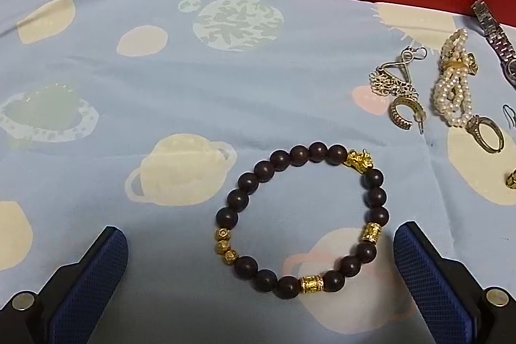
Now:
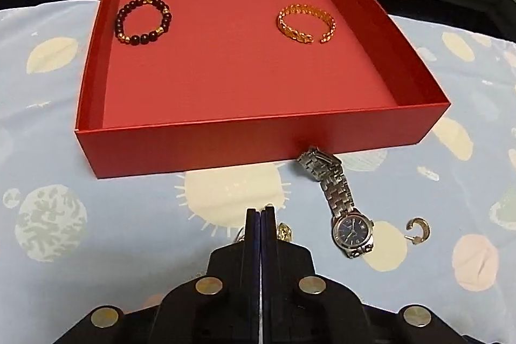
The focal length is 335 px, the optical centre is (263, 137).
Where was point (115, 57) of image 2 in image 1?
out of view
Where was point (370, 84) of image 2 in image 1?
out of view
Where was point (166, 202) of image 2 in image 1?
[362, 18]
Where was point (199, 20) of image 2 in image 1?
out of view
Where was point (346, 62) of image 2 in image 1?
out of view
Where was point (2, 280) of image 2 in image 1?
[169, 65]
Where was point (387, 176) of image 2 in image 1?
out of view
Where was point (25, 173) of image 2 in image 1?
out of view
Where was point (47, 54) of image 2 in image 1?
out of view
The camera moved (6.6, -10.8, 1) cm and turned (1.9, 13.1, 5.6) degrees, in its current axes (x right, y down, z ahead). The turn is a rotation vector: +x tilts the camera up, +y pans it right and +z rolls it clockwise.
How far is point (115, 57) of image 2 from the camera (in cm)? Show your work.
Same point in image 1: out of view, so can't triangulate
Depth by eye ~ 24.8 cm
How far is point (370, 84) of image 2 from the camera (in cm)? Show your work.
Same point in image 1: out of view, so can't triangulate
Depth by eye ~ 28.1 cm
